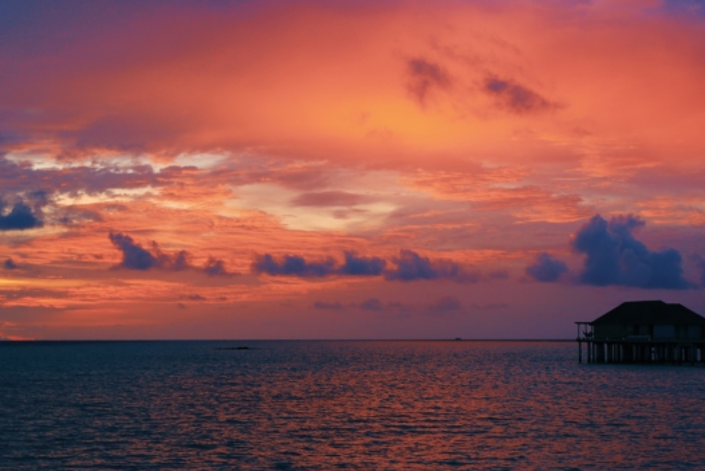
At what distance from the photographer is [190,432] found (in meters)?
49.2

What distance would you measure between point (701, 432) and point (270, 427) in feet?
83.9

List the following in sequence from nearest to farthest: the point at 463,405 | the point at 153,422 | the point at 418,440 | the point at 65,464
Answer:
the point at 65,464 → the point at 418,440 → the point at 153,422 → the point at 463,405

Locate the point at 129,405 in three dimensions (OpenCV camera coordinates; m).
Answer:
(-17.91, 13.66, 65.94)

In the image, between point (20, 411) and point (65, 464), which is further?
point (20, 411)

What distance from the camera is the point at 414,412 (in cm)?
6011

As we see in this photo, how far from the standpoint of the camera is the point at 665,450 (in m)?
41.2

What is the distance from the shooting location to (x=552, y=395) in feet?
245

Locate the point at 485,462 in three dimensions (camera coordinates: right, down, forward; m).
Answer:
(6.15, 10.47, 38.23)

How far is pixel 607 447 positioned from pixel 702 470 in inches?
265

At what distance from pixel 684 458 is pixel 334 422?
23.0 meters

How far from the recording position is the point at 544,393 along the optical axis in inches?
3013

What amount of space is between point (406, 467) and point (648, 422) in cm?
2263

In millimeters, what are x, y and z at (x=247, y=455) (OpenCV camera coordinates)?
(-5198, 10846, 40692)

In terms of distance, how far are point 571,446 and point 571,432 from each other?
536cm

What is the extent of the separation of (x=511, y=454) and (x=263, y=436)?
14.7 m

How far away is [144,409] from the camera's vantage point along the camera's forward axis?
62.6m

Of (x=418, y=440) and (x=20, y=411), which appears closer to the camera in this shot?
(x=418, y=440)

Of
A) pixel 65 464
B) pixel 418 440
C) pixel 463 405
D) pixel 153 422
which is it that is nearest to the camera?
pixel 65 464

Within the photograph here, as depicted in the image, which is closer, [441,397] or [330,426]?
[330,426]

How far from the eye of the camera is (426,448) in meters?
42.5

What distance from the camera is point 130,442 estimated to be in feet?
147

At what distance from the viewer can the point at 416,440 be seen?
149 feet
